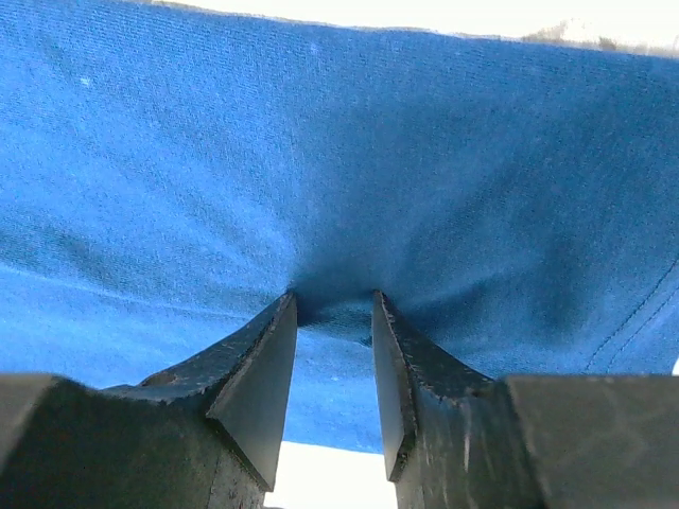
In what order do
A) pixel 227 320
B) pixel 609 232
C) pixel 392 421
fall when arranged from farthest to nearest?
pixel 227 320 → pixel 609 232 → pixel 392 421

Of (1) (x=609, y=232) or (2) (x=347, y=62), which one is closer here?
(2) (x=347, y=62)

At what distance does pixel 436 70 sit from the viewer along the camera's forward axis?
0.095 metres

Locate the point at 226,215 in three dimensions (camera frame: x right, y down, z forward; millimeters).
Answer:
(-37, -11, 125)

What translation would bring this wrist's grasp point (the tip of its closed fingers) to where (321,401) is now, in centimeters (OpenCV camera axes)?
(-0.7, 4.9, 3.9)

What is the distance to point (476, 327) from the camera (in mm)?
145

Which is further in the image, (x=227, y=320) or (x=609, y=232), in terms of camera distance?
(x=227, y=320)

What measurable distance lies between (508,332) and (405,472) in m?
0.091

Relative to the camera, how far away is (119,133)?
0.113 m

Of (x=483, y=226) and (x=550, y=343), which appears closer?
(x=483, y=226)

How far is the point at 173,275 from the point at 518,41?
12.6cm

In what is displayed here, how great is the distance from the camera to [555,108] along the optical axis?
9.7 centimetres

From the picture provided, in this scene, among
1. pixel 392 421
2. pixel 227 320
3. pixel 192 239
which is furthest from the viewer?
pixel 227 320

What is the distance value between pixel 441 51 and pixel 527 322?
0.093m

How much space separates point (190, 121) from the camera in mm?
107

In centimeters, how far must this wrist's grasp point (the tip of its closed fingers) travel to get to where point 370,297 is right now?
1.5

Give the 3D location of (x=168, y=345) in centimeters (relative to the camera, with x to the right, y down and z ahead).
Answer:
(-7.5, 3.9, 17.3)

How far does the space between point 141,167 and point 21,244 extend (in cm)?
6.2

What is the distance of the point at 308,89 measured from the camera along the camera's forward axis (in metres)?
0.099

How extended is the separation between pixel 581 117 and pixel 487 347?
0.086 metres

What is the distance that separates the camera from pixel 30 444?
33mm

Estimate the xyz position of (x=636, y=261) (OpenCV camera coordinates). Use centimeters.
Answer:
(8.2, 0.3, 11.8)

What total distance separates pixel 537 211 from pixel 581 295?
0.035 metres

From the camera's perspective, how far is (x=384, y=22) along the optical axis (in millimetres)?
94

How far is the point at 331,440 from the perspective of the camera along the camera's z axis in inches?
8.13

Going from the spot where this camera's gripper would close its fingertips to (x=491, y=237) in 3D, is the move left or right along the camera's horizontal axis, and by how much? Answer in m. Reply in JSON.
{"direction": "right", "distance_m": 0.047}

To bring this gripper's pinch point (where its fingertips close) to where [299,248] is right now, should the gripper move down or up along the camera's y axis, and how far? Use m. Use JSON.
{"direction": "up", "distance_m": 0.020}
